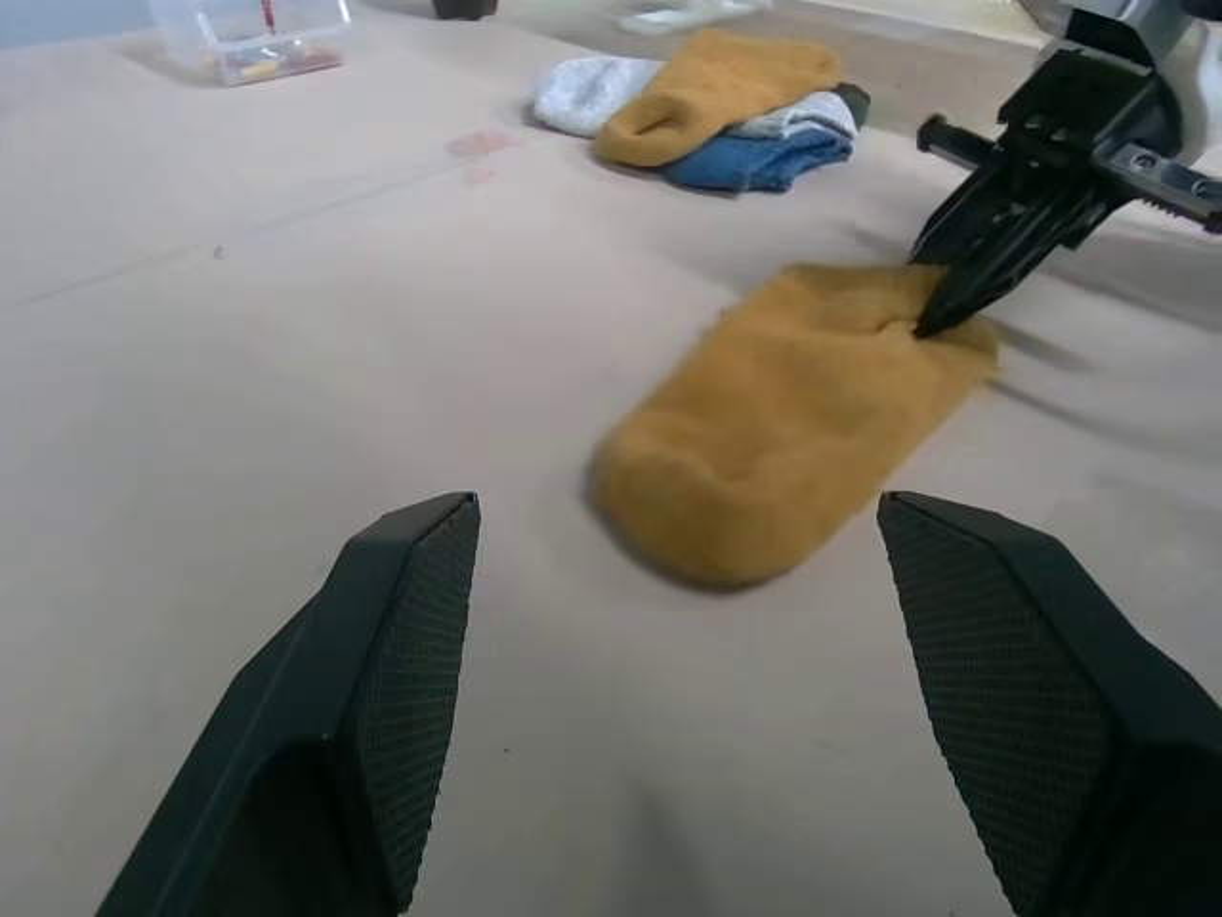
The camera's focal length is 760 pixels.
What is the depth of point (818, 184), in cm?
38.2
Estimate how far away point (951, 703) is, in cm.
8.4
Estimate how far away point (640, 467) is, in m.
0.20
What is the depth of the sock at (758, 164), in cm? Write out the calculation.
Real size ≈ 2.6 cm
Edges: (755, 139), (762, 190)
Size in the image = √((762 − 755)² + (190 − 139)²) = 51 px
Depth = focal length × real size ÷ size in the image = 760 × 2.6 ÷ 51 = 38.7 cm
